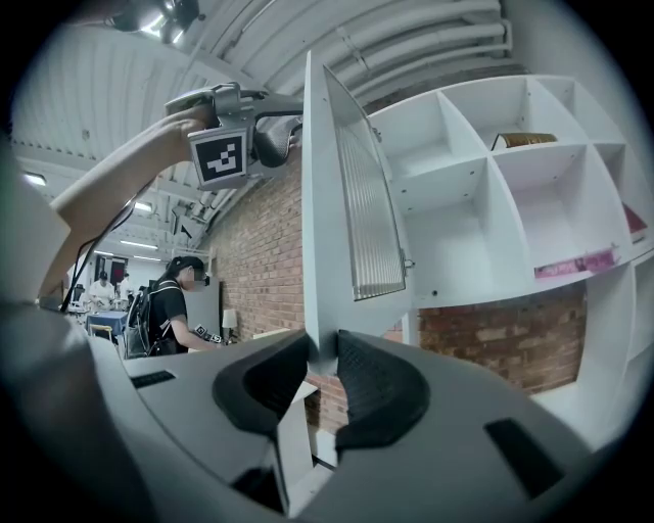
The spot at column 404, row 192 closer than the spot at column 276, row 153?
No
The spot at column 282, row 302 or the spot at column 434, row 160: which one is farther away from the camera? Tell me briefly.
The farther one is the spot at column 282, row 302.
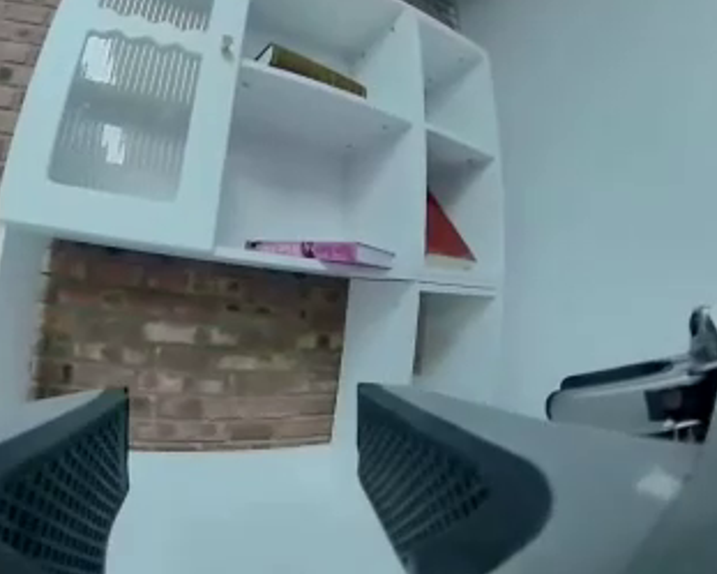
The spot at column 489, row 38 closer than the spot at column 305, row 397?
No
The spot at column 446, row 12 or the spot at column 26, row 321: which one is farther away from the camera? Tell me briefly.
The farther one is the spot at column 446, row 12.
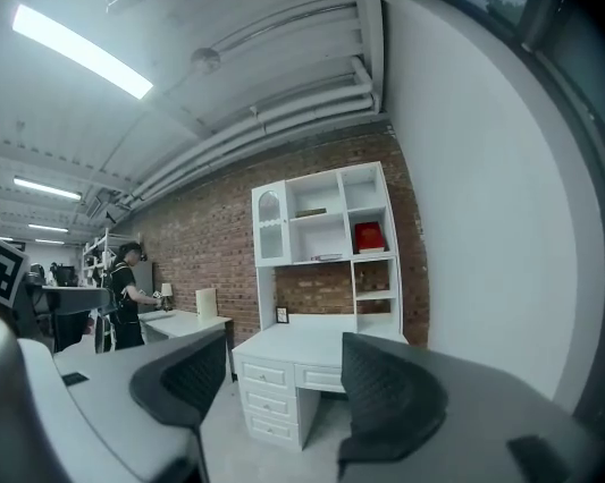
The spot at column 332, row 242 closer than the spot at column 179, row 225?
Yes
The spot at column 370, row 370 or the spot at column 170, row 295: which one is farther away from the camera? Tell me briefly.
The farther one is the spot at column 170, row 295.
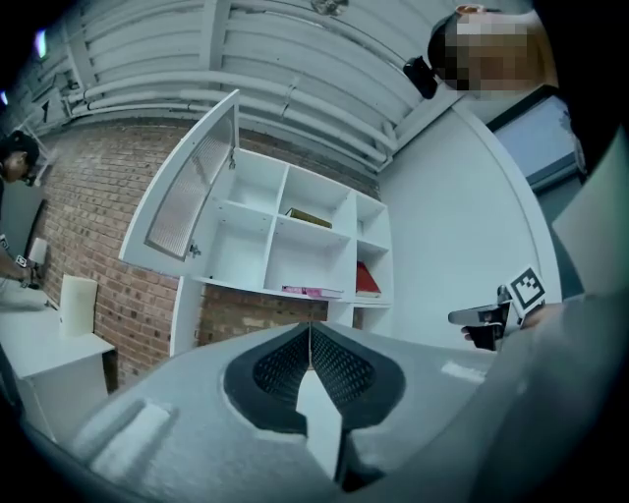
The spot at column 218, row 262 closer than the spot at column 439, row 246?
Yes
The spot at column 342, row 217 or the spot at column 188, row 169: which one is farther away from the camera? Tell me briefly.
The farther one is the spot at column 342, row 217.
